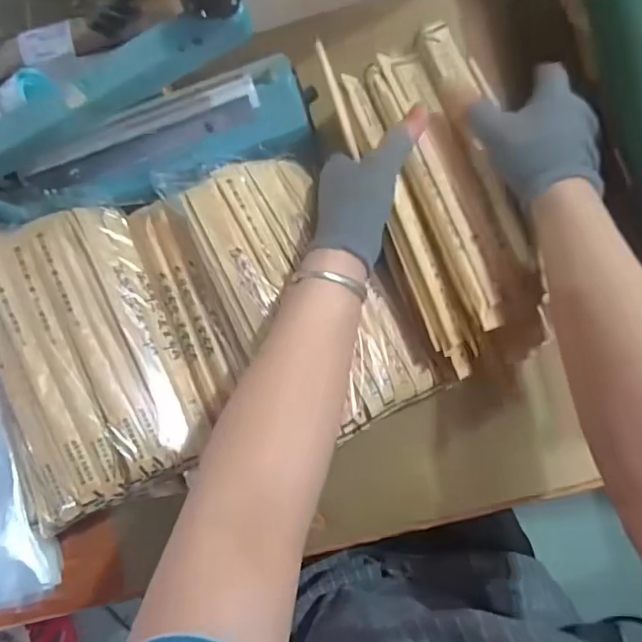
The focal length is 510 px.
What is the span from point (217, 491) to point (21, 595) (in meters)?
0.305

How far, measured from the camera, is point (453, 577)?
0.454 meters

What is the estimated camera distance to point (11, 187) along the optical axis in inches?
16.99

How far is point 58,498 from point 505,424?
1.249 ft

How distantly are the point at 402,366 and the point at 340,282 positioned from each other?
0.101 metres

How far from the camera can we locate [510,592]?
447 millimetres

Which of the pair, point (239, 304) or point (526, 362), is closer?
point (239, 304)

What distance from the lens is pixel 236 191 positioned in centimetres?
41.9

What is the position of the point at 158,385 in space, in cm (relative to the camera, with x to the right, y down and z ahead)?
(-13.2, 5.3, 41.2)

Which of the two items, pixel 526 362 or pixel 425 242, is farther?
pixel 526 362

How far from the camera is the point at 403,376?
41.5 centimetres

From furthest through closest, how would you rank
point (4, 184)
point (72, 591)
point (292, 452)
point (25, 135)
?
point (72, 591), point (4, 184), point (25, 135), point (292, 452)

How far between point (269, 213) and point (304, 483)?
0.220 metres

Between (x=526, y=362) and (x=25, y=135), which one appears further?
(x=526, y=362)

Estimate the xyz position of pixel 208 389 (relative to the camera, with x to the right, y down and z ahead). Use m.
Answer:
(-0.095, 0.058, 0.430)

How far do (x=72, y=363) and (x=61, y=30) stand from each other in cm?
29.6

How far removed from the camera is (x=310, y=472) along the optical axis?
315 mm

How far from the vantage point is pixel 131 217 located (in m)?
0.457

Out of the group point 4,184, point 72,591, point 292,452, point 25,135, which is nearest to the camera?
point 292,452

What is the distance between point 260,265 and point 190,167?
11.1 cm

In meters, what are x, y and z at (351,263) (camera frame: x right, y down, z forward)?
(0.021, -0.040, 0.362)

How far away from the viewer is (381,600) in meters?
0.422

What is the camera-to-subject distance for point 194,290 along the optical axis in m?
0.440
